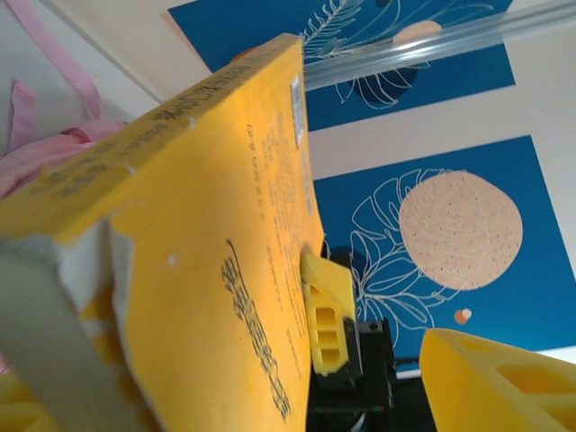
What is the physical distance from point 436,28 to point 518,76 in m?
0.201

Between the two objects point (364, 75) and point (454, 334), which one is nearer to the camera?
point (454, 334)

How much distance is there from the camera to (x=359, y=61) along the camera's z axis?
0.770 metres

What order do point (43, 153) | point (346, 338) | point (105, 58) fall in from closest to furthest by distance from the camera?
point (346, 338)
point (43, 153)
point (105, 58)

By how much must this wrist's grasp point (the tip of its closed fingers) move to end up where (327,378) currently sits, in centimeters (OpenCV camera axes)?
(2.0, 5.4, 9.9)

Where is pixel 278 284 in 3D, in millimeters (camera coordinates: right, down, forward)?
(-4, 25, 126)

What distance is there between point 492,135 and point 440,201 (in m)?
0.176

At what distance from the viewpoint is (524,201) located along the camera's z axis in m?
0.703

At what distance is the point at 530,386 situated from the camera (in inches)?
2.82

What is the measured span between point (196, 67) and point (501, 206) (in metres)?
0.677

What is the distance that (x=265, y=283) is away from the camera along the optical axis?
0.363 ft

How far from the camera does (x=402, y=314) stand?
706 mm

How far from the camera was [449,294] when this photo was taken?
27.49 inches

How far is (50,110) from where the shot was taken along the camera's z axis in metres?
0.439

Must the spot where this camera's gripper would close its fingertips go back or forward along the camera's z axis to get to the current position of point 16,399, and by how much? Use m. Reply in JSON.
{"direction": "back", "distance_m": 0.033}

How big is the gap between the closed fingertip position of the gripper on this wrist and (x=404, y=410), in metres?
0.210

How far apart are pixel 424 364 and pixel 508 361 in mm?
25

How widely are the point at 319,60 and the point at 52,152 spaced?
587mm

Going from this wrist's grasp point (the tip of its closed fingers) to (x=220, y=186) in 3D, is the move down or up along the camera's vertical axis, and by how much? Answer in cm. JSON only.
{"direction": "up", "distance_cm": 4.1}

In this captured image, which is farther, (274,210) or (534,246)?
(534,246)

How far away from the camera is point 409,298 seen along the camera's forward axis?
709 millimetres

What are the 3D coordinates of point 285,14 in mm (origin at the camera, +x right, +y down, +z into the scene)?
(-5, -349, 611)

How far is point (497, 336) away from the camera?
67.5 centimetres

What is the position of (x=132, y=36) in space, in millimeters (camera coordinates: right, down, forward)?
(-265, -305, 598)

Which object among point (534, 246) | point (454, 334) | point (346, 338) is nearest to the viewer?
point (454, 334)

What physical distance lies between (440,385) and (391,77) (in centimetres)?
80.1

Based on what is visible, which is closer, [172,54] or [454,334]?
[454,334]
